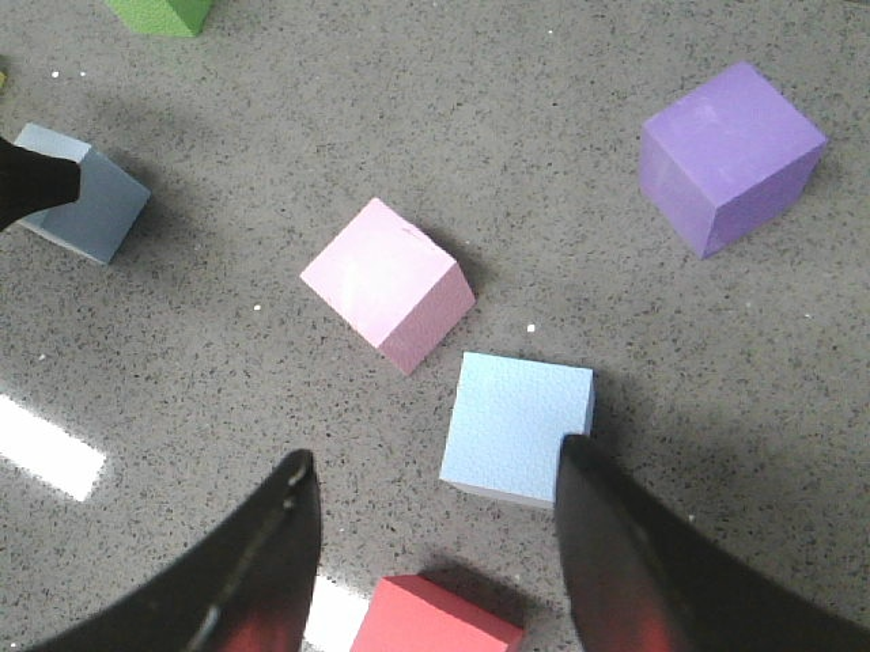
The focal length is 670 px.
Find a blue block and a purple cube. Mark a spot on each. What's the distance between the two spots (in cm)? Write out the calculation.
Blue block: at (518, 406), depth ≈ 29.6 cm
Purple cube: at (729, 155), depth ≈ 31.9 cm
Gap in the image plane ≈ 15.5 cm
Depth gap = 31.9 - 29.6 = 2.3 cm
Distance = sqrt(gap in the image plane^2 + depth gap^2) = sqrt(15.5^2 + 2.3^2) = 15.7 cm
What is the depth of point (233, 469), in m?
0.389
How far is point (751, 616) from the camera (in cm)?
6.4
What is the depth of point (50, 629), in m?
0.381
